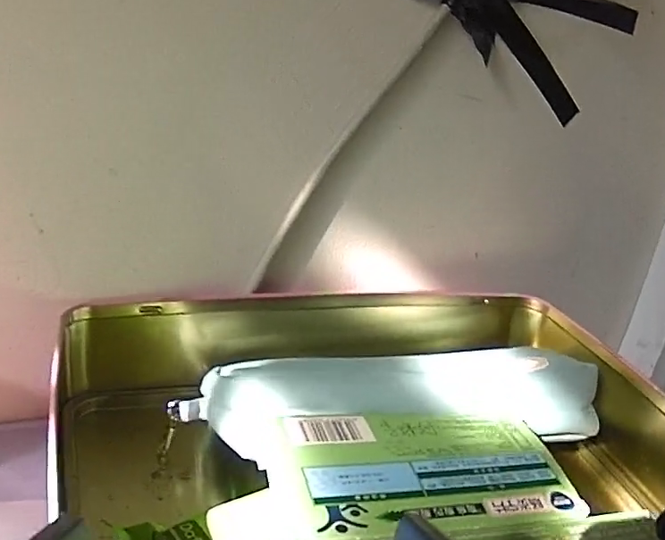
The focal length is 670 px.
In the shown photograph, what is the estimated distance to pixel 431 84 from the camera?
37.0 centimetres

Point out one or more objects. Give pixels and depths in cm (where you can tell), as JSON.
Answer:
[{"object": "pale blue zip pouch", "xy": [399, 387], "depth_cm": 32.6}, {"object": "taped cable", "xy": [480, 4]}, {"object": "green printed packet", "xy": [426, 486], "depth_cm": 25.3}]

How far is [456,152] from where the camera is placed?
15.66 inches

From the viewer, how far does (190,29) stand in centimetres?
29.9

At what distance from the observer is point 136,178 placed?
0.317 metres

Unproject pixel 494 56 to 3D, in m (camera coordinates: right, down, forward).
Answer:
(0.099, -0.130, 0.381)

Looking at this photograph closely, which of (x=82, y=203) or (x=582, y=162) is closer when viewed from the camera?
(x=82, y=203)

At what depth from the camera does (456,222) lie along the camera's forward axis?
42.1 cm

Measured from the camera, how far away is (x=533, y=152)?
0.426m

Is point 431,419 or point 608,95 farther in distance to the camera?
point 608,95

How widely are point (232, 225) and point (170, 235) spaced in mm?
34

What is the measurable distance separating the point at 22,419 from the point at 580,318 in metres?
0.425

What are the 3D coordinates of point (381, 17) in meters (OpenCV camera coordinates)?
(0.029, -0.136, 0.340)

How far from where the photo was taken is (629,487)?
1.126 ft

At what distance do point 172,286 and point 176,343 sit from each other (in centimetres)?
3.2

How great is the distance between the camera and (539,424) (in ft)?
1.119

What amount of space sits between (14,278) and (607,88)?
399mm

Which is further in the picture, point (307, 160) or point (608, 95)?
point (608, 95)
